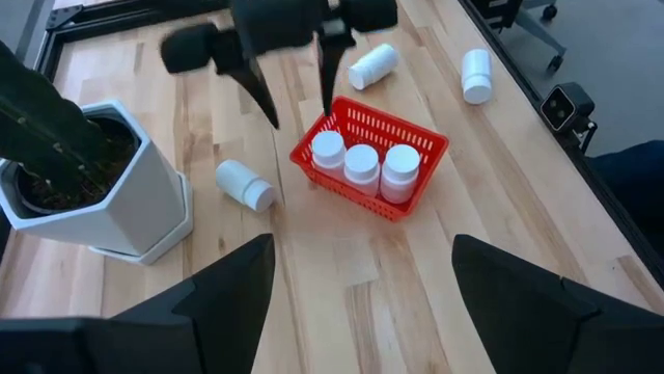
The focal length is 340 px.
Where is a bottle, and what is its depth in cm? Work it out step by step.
Position in the image: (399, 165)
Edges: (382, 171), (417, 176)
Span in pixels = √((417 − 382)² + (176 − 171)²) = 35 px
Actual span ≈ 3.8 cm
Depth = focal length × actual span / span in pixels = 340 × 3.8 / 35 = 36.9 cm
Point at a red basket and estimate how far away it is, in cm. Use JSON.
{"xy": [367, 126], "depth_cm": 43.7}
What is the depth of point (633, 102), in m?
1.356
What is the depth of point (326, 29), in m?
0.274
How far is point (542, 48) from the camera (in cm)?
153.6
